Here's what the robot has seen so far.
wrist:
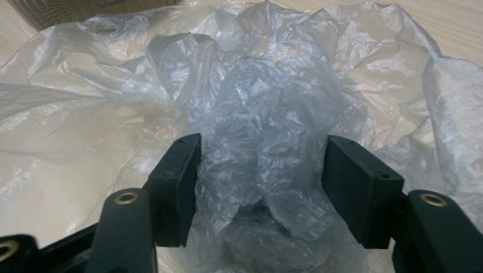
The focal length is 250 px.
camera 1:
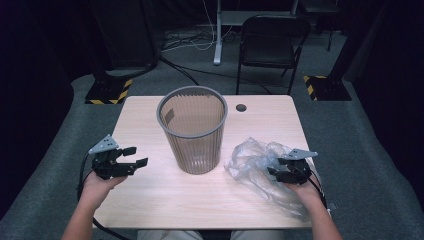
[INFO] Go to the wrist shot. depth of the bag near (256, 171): 94 mm
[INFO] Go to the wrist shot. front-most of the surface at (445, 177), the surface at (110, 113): the surface at (445, 177)
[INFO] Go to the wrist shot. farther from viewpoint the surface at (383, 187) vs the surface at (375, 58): the surface at (375, 58)
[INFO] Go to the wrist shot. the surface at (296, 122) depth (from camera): 100 mm
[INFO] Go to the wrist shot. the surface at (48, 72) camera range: 175 mm
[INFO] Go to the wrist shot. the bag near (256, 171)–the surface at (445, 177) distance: 93 mm
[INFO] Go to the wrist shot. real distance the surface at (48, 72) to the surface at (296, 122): 181 mm
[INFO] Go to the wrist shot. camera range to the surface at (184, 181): 77 mm
